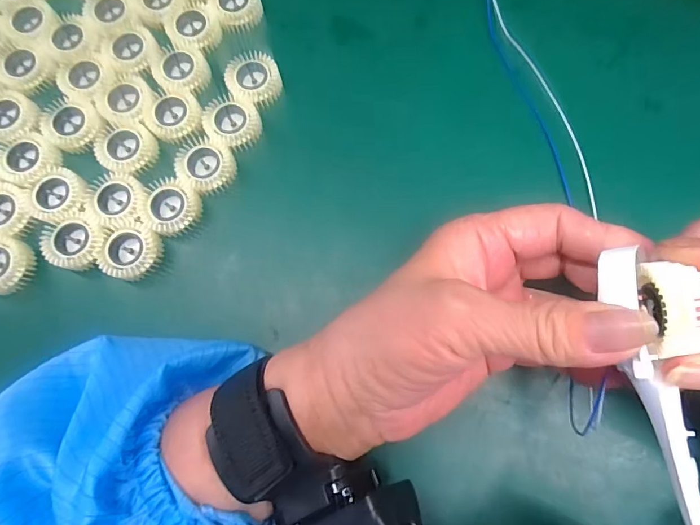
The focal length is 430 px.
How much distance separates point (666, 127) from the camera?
253 millimetres

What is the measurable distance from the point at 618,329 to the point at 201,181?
0.222 m

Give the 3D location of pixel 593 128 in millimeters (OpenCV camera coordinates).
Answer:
(148, -81, 251)

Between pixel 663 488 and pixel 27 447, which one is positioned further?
pixel 663 488

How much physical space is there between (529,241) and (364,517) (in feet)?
0.403

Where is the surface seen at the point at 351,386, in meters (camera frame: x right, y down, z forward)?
(0.001, 0.044, 0.154)

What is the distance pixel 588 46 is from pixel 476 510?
0.924ft

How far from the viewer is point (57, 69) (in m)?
0.282

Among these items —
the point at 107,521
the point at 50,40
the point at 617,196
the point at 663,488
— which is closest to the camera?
the point at 107,521

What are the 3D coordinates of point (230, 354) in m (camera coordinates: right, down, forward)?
(-0.055, 0.043, 0.206)

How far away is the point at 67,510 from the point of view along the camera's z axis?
0.150 m

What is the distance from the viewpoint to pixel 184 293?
251 mm

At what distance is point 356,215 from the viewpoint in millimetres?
248

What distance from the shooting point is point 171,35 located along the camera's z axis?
0.279 m

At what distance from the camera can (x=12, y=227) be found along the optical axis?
0.265 metres

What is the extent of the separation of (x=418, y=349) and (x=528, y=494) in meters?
0.128

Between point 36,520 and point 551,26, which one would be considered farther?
point 551,26

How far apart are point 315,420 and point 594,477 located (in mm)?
155

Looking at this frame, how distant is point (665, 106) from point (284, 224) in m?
0.246

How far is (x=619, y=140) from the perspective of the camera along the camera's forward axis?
250 millimetres

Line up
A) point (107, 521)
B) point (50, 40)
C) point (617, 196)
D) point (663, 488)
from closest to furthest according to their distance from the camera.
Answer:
point (107, 521) → point (663, 488) → point (617, 196) → point (50, 40)

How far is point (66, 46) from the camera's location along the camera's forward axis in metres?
0.286

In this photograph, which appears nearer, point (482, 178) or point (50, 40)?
point (482, 178)
